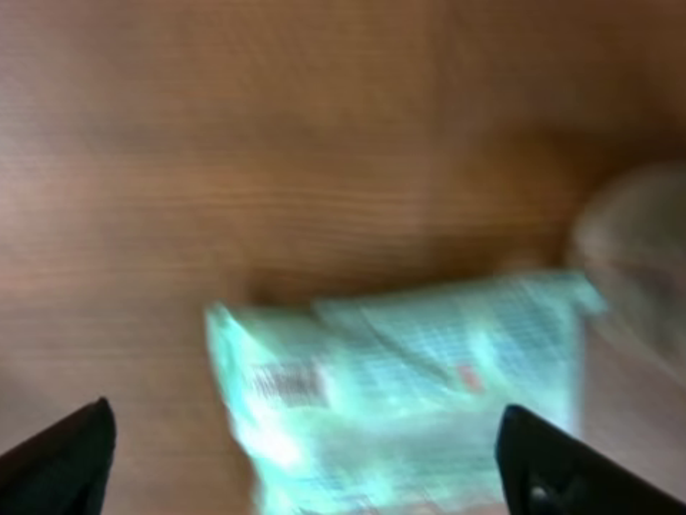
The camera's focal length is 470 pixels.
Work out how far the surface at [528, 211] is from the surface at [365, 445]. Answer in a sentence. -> Measured in 3D, the distance from the surface at [528, 211] to the surface at [365, 445] is 9.8 centimetres.
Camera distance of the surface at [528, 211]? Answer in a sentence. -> Seen from the camera, the surface at [528, 211] lies at a depth of 16.9 centimetres.
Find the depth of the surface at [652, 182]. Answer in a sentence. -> The camera sees the surface at [652, 182] at a depth of 16.2 centimetres.
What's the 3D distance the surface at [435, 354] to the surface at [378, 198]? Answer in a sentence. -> The distance of the surface at [435, 354] from the surface at [378, 198] is about 5.5 centimetres.
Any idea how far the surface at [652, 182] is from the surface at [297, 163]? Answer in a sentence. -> In the real scene, the surface at [652, 182] and the surface at [297, 163] are separated by 11.9 centimetres, point to point.
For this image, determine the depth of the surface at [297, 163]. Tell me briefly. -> The surface at [297, 163] sits 15.4 centimetres from the camera.
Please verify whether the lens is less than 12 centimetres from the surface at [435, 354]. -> no
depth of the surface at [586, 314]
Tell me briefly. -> The surface at [586, 314] sits 18.0 centimetres from the camera.
